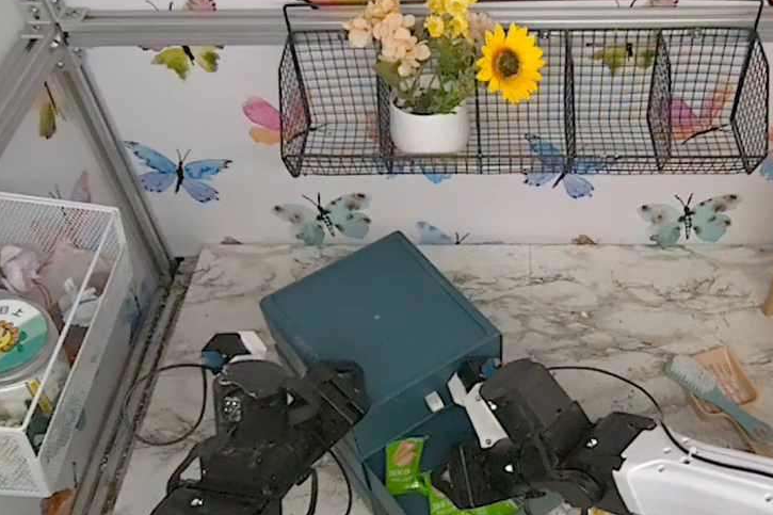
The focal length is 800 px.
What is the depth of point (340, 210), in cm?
121.2
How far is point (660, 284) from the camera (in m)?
1.199
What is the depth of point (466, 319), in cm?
86.8
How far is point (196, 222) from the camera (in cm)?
121.6
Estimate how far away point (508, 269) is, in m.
1.222
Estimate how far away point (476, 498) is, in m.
0.786
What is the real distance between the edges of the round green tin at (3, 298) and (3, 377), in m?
0.075
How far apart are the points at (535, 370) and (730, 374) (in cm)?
47.5
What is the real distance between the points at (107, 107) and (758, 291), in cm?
93.4
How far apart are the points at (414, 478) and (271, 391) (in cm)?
29.5
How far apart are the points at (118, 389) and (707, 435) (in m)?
0.820
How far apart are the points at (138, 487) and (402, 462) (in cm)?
35.3
